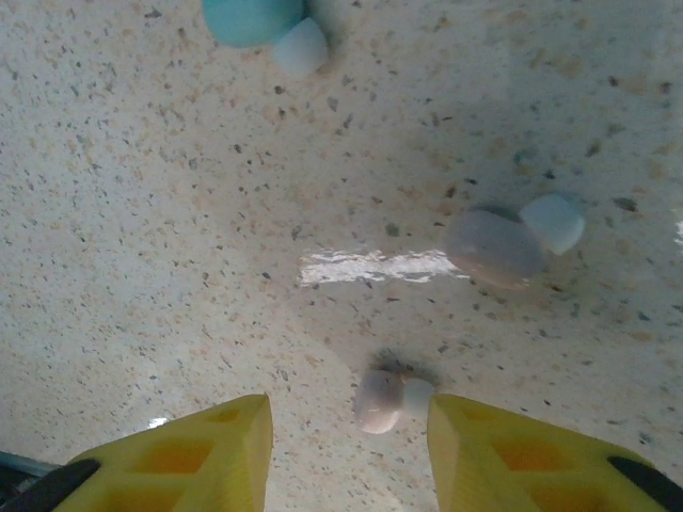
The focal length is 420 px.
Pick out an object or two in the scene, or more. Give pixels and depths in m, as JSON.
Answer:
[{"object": "whitish earbud", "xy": [503, 244], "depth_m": 0.084}, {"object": "pale pink earbud", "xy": [382, 400], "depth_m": 0.125}]

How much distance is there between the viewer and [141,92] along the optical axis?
0.116m

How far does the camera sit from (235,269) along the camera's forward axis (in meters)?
0.137

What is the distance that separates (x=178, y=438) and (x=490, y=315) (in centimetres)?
7.7

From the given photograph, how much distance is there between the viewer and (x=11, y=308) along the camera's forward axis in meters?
0.220

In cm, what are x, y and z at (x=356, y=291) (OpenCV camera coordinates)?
(0.4, 0.9, 12.1)

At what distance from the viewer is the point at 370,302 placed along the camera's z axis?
0.121 meters

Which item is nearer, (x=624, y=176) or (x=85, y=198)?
(x=624, y=176)

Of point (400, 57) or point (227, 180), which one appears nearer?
point (400, 57)

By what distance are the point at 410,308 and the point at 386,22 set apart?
70 millimetres

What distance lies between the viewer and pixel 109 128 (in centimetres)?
12.8

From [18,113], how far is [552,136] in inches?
6.51

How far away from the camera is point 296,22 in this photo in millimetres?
83

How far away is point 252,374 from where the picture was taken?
0.530 feet

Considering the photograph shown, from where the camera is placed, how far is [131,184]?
0.446 ft

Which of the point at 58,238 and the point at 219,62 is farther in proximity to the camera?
the point at 58,238

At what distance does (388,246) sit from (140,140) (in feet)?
0.269

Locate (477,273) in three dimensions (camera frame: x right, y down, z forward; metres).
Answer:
(0.028, 0.003, 0.088)
